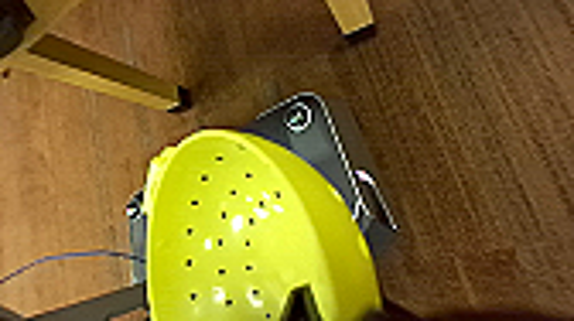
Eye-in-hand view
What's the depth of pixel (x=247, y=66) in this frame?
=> 104.3 cm
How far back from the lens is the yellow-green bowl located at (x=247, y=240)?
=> 19.7 cm
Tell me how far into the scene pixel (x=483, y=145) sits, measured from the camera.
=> 69.8 cm
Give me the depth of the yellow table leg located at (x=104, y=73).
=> 86.7 cm
